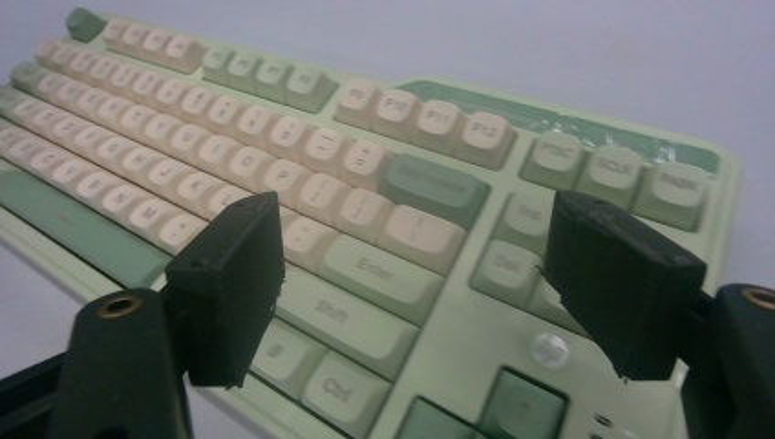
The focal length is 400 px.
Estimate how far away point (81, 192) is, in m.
0.171
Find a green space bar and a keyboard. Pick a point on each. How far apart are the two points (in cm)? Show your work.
Green space bar: at (130, 260), depth ≈ 15.1 cm
Keyboard: at (426, 344), depth ≈ 11.9 cm
Gap across the image ≈ 11.2 cm
Depth gap = 15.1 − 11.9 = 3.2 cm
Straight-line distance = √(gap across the image² + depth gap²) = √(11.2² + 3.2²) = 11.6 cm
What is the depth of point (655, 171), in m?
0.125
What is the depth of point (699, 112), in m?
0.183
